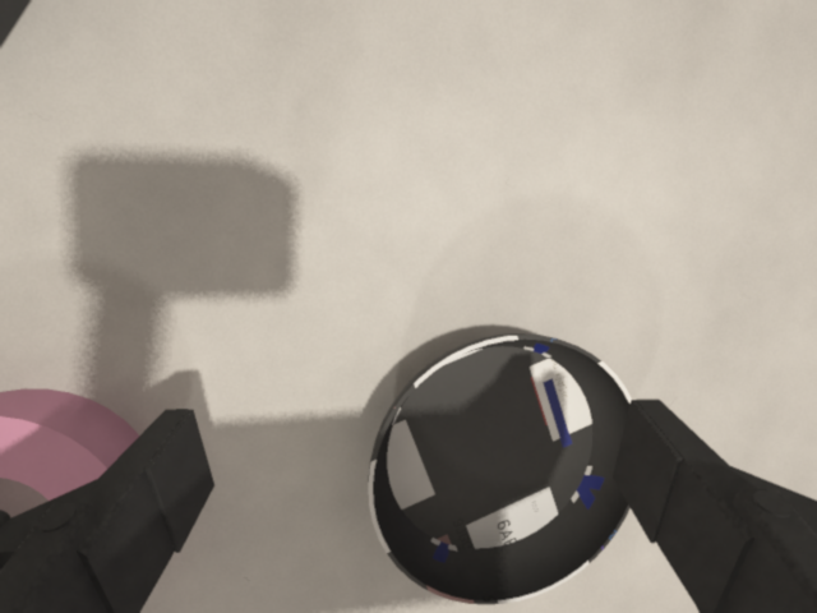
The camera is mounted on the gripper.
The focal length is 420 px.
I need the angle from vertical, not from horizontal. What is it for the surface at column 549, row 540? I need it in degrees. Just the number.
31
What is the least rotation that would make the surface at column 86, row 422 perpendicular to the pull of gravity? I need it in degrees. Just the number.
90
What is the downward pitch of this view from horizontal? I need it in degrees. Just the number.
76
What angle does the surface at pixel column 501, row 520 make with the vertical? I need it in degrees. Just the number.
90
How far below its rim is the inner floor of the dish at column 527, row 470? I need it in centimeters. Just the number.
1.6
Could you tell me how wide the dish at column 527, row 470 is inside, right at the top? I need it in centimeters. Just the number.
8.8
